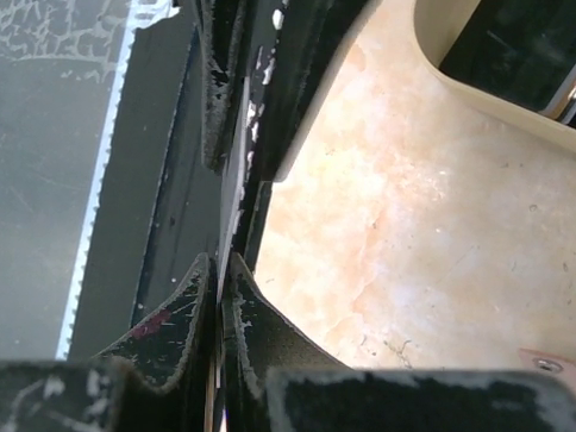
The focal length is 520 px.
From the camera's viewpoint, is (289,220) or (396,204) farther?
(289,220)

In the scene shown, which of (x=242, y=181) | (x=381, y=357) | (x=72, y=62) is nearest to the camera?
(x=242, y=181)

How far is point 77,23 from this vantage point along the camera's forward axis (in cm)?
37.9

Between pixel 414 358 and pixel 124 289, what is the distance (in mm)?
192

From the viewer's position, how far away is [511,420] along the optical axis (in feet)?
0.11

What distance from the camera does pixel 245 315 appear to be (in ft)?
0.32

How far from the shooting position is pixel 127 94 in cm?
35.1

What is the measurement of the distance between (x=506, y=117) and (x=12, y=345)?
0.38m

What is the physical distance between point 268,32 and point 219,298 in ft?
0.18

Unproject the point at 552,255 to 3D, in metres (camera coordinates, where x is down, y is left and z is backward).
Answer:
(0.017, -0.116, -0.240)

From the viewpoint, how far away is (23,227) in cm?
39.4

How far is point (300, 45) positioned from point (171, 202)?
255 mm

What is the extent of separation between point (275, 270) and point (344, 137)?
85mm

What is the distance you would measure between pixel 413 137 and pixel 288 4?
0.642ft

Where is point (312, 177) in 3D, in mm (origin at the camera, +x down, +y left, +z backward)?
(-22, -13, -293)

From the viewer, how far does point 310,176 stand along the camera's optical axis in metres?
0.29

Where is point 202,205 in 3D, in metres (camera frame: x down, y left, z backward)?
(-0.007, 0.054, -0.323)

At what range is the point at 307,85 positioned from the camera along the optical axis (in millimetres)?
99

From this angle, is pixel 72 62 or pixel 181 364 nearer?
pixel 181 364

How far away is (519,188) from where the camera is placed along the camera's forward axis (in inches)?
9.73

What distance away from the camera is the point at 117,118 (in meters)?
0.35

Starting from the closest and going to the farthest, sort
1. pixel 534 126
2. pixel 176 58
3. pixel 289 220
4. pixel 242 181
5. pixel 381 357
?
pixel 242 181 < pixel 534 126 < pixel 381 357 < pixel 289 220 < pixel 176 58

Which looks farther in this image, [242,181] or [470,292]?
[470,292]
